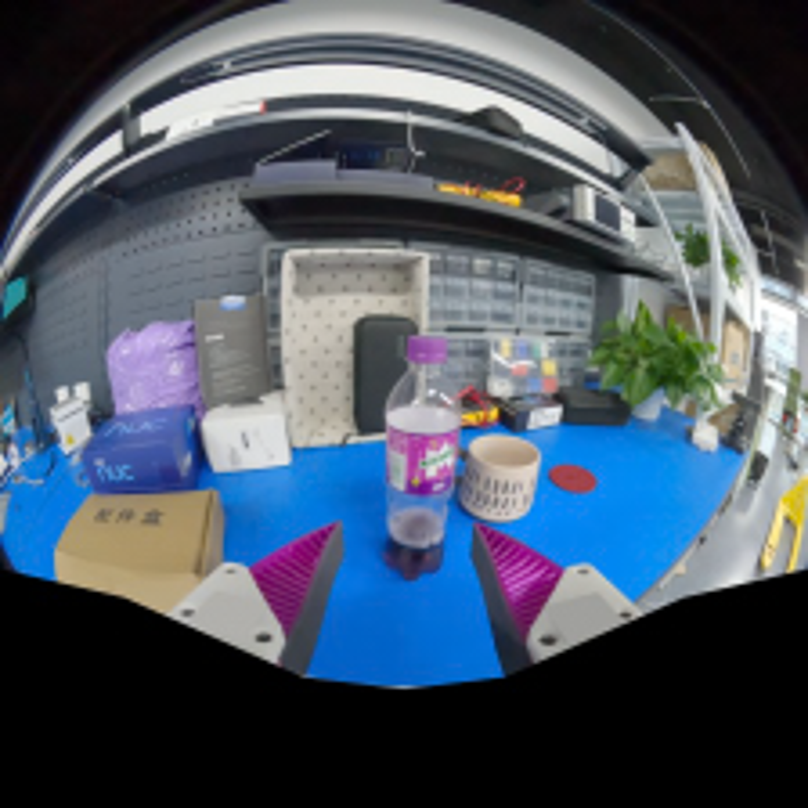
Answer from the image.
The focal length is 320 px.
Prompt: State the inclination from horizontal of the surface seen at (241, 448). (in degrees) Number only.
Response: 90

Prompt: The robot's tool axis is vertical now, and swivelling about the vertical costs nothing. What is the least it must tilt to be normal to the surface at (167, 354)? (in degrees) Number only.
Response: 83

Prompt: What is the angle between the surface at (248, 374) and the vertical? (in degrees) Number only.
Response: 2

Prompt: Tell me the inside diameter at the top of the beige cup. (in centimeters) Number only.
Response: 8.6

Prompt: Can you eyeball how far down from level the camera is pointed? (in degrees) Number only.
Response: 20

